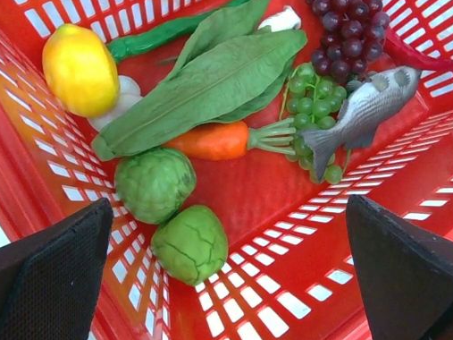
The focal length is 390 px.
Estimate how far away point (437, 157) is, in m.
0.321
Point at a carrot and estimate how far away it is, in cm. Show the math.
Position in the image: (218, 141)
Edge pixels: (228, 124), (230, 159)
Size in the image = sqrt((230 - 228)**2 + (159 - 124)**2) = 35 px
Physical size ~ 3.5 cm
Depth = focal length * physical size / size in the image = 390 * 3.5 / 35 = 39.0 cm
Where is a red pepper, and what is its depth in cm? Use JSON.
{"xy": [407, 56], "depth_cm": 44.7}
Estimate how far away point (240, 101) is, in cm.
38.4
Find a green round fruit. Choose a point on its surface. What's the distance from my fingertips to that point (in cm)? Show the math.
Where the fingertips would meet: pixel (231, 205), depth ~ 14.9 cm
Green round fruit: pixel (189, 242), depth ~ 33.3 cm
Forward = object depth - fingertip depth = 33.3 - 14.9 = 18.4 cm
Right of the fingertips ~ -3.6 cm
Down from the fingertips ~ 5.6 cm
Total distance = sqrt(forward**2 + right**2 + down**2) = sqrt(18.4**2 + (-3.6)**2 + 5.6**2) = 19.6 cm
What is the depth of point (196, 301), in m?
0.317
